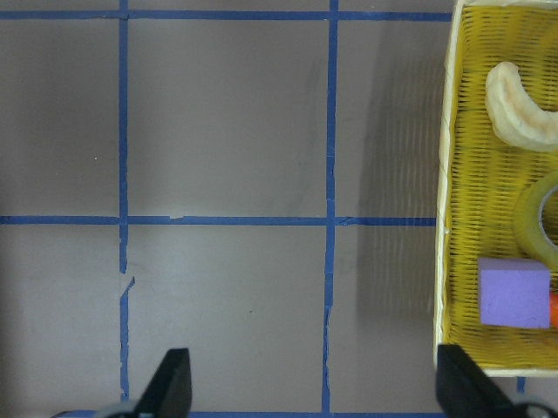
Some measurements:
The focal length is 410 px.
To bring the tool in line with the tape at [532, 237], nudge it right.
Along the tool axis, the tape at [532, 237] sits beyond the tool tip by twenty-six centimetres.
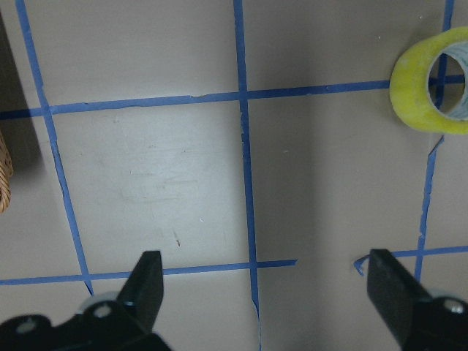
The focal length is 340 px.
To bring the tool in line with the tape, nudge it right.
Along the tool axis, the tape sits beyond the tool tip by twenty-four centimetres.
